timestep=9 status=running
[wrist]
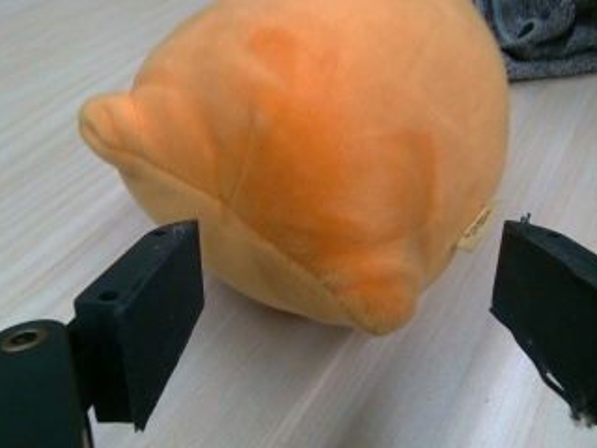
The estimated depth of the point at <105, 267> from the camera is 7.1 inches.
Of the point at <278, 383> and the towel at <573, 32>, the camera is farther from the towel at <573, 32>.
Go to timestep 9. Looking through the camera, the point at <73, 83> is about 10.1 inches away.
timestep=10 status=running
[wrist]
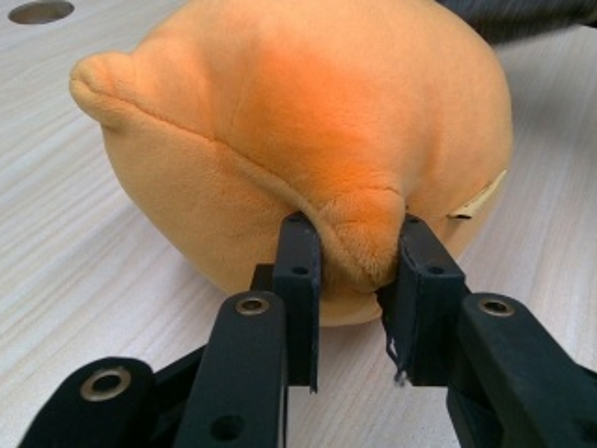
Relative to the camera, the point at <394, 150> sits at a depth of 3.5 inches.
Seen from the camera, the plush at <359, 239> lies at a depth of 3.3 inches.
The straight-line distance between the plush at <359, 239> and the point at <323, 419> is 3.2 inches.
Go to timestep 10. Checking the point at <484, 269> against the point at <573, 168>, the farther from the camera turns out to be the point at <573, 168>.
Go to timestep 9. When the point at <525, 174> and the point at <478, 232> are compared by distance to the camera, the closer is the point at <478, 232>.
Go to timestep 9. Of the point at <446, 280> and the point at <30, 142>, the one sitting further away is the point at <30, 142>.
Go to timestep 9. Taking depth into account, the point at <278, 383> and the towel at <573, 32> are 11.8 inches apart.
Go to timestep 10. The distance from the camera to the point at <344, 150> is 3.4 inches.
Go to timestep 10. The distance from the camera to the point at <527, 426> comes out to 1.8 inches.
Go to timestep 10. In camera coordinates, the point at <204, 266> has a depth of 4.9 inches.
